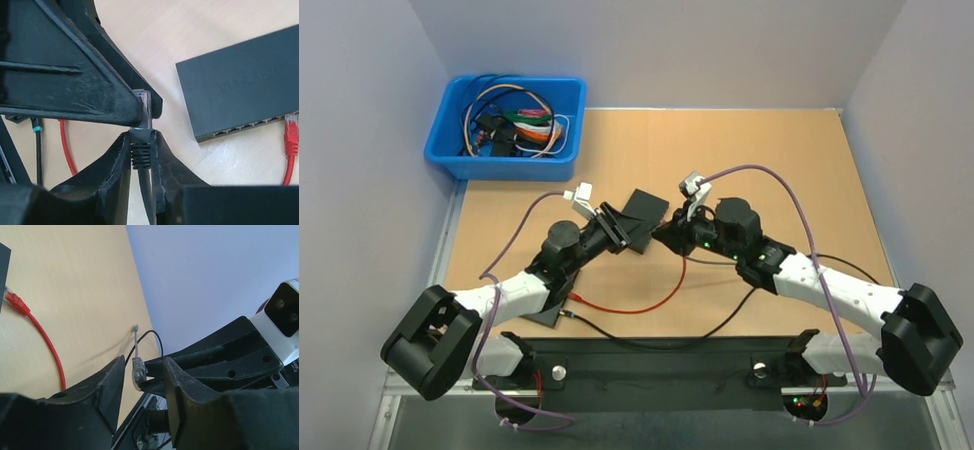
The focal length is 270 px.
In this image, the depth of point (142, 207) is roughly 30.7 cm.
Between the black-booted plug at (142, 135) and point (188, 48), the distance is 24.8 cm.
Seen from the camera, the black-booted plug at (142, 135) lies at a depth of 14.5 cm.
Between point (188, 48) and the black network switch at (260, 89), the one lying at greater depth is point (188, 48).
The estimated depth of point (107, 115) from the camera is 12.7 cm.
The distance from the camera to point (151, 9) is 40.7 cm.
